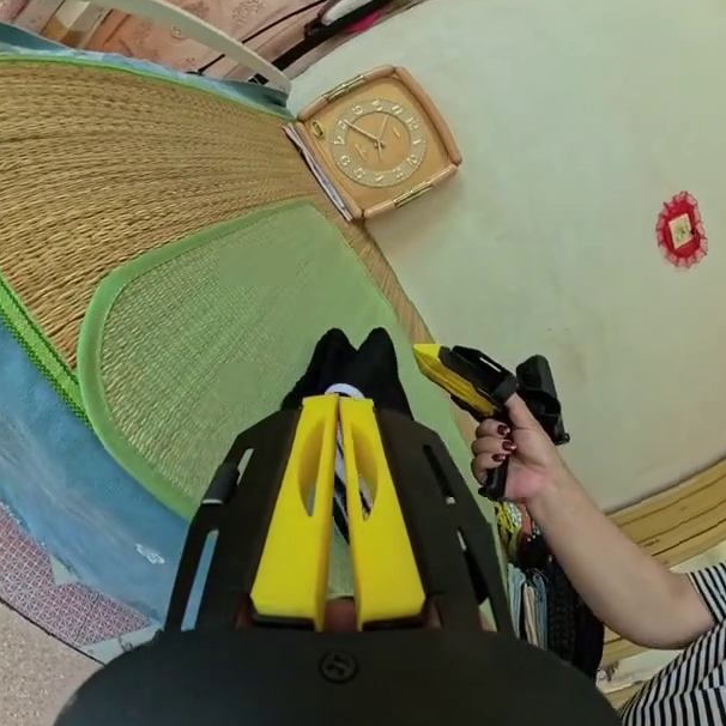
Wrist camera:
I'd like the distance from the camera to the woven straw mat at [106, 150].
23.5 cm
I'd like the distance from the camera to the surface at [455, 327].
123.5 cm
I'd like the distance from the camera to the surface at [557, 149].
87.6 cm
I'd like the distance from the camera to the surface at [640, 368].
119.6 cm
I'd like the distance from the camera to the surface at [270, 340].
35.5 cm
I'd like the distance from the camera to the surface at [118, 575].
22.0 cm
